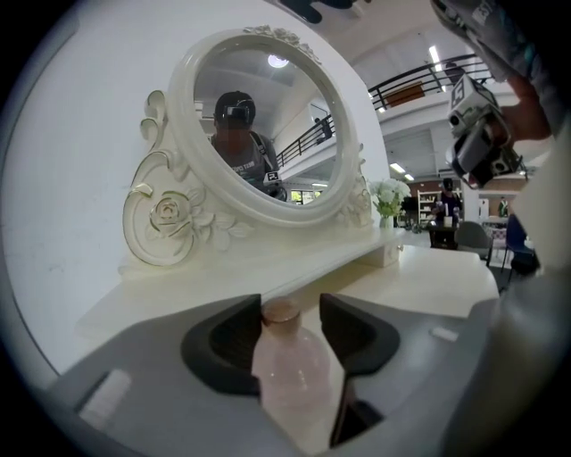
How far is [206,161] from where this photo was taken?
186 millimetres

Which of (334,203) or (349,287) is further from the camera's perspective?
(334,203)

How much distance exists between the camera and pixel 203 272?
7.65 inches

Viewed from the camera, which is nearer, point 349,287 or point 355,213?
point 349,287

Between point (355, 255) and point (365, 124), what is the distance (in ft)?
2.436

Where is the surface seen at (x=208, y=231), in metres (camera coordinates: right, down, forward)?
(-0.131, 0.005, 0.202)

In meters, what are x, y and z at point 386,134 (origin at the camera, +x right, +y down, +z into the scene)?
(2.024, -1.940, 2.040)

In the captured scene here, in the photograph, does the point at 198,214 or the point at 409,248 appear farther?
the point at 409,248

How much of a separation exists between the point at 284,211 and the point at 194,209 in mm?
160

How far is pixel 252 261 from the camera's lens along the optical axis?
24.2 cm

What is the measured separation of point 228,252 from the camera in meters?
0.222

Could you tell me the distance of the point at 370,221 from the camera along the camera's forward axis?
47.6 cm

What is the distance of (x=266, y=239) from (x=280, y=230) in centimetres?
3.4

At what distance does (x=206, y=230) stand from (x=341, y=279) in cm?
31.3

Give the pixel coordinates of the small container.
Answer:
(291, 369)

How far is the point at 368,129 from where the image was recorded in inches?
22.54

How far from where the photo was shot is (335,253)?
0.258 m

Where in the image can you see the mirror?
(268,124)

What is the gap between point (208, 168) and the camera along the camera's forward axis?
189 millimetres
